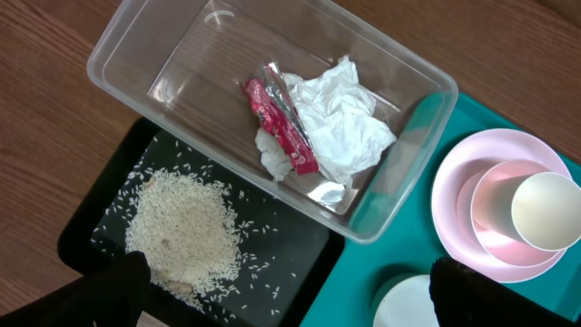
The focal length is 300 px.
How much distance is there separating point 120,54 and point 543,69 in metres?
0.53

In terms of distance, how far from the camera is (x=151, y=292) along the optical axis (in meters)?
0.34

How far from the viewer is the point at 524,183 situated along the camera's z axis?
11.26 inches

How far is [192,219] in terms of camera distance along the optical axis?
35.5cm

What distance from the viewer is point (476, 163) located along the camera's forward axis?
378 mm

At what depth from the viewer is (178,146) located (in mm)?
361

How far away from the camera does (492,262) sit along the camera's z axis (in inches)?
14.12

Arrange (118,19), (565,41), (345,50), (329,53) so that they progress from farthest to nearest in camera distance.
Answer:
(565,41) > (329,53) > (345,50) > (118,19)

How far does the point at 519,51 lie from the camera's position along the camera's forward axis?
0.40 metres

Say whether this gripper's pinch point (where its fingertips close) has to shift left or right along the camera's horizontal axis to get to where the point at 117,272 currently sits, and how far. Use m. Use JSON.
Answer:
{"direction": "left", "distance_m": 0.046}

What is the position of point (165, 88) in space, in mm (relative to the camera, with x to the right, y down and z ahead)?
(-157, -95, 366)

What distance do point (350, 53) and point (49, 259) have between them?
427 mm

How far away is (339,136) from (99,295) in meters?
0.29

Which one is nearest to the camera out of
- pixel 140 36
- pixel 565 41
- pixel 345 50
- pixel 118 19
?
pixel 118 19

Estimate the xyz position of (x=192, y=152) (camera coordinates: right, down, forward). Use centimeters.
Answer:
(-12.1, -1.5, 36.1)

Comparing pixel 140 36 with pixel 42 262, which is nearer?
pixel 140 36

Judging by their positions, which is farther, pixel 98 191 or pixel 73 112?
pixel 73 112

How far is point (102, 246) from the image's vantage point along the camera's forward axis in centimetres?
34.8

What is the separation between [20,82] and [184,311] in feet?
1.12

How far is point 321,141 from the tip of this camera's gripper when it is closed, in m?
0.25

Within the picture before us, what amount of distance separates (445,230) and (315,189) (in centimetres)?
16.4

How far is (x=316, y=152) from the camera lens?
1.088ft

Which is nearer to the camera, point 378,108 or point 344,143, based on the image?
point 344,143

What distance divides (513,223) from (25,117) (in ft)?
1.82

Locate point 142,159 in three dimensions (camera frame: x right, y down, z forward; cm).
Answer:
(-18.1, -0.6, 35.7)

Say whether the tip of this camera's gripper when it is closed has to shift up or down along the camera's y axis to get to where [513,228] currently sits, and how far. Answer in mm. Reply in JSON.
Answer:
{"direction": "down", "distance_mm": 29}

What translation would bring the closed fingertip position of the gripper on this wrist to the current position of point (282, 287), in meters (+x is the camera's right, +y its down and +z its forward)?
(-0.010, 0.116, 0.264)
